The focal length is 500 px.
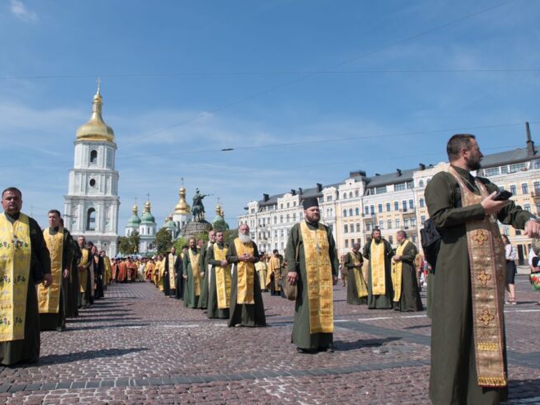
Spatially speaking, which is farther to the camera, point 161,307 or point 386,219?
point 386,219

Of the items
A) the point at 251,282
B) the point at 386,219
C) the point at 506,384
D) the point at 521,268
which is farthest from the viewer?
the point at 386,219

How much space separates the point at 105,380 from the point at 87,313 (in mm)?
8698

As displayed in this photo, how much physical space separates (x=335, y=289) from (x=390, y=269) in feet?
41.0

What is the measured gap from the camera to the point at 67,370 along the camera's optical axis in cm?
529

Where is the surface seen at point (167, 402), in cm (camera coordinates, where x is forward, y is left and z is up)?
(404, 84, -163)

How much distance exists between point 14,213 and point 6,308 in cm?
123

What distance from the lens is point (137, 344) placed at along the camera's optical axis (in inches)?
284

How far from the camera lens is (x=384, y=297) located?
13.5 metres

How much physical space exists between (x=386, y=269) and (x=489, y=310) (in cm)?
983

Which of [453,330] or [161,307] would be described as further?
[161,307]

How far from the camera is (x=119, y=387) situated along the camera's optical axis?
4497 millimetres

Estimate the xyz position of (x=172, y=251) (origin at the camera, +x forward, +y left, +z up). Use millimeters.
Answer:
(21520, 4251, -2133)

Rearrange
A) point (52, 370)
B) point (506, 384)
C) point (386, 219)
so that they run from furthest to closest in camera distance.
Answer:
point (386, 219) → point (52, 370) → point (506, 384)

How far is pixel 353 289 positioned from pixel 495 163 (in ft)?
201

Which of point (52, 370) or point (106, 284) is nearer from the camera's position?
point (52, 370)

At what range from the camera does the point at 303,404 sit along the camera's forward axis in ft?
13.1

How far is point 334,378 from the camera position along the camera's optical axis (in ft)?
16.2

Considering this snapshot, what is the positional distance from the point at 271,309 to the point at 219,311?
278 cm

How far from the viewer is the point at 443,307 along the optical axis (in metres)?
3.87

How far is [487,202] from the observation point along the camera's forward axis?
12.3 ft

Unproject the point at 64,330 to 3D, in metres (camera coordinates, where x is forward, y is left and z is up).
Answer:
(8.96, 3.79, -2.37)

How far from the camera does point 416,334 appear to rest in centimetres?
820
